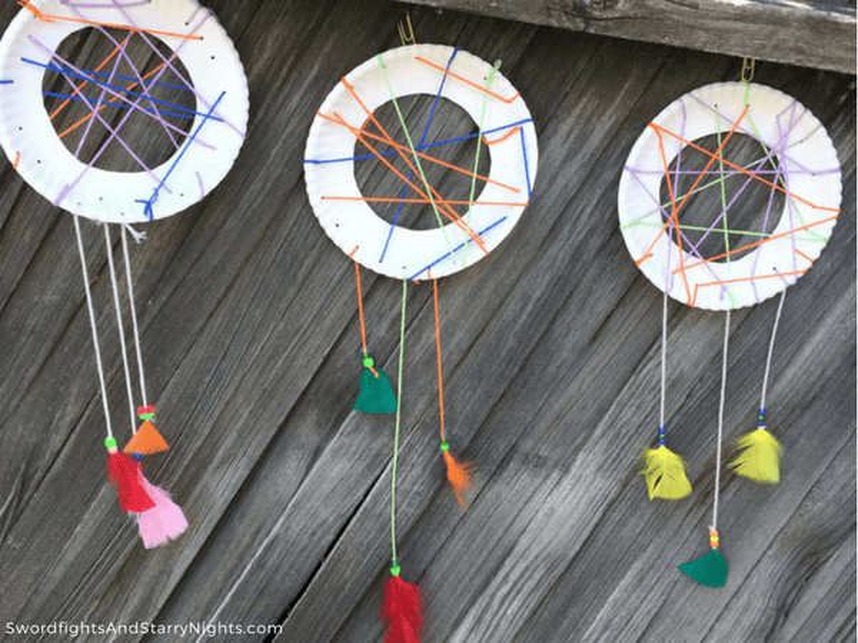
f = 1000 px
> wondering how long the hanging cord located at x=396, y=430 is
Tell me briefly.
Estimated 306 mm.
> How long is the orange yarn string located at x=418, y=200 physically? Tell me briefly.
Best guess, 199 mm.
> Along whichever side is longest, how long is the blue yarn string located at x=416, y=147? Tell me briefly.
close to 219 mm
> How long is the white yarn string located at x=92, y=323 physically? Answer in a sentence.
That's around 222 mm.
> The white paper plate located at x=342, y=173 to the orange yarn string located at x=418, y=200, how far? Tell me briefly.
Somewhere around 78 mm.
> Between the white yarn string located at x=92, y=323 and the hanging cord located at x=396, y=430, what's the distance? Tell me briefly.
Close to 320 mm.
